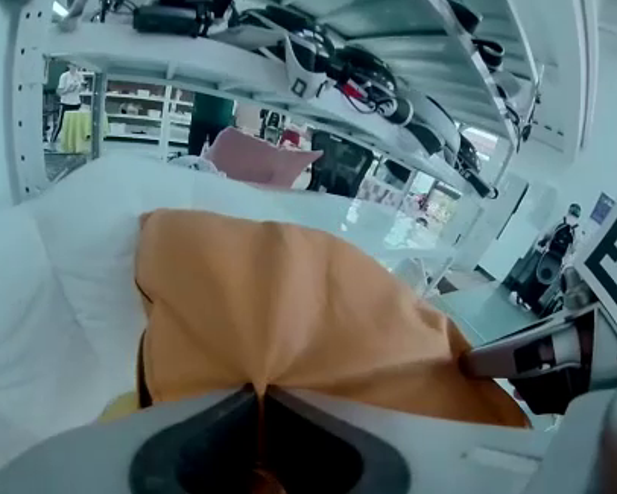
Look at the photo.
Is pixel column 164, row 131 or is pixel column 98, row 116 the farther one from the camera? Pixel column 164, row 131 is farther.
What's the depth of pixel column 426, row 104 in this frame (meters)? Depth: 0.80 meters.
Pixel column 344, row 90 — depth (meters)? That's 0.48 meters.
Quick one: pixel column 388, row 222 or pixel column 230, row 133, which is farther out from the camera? Looks like pixel column 388, row 222.
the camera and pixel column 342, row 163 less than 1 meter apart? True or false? false
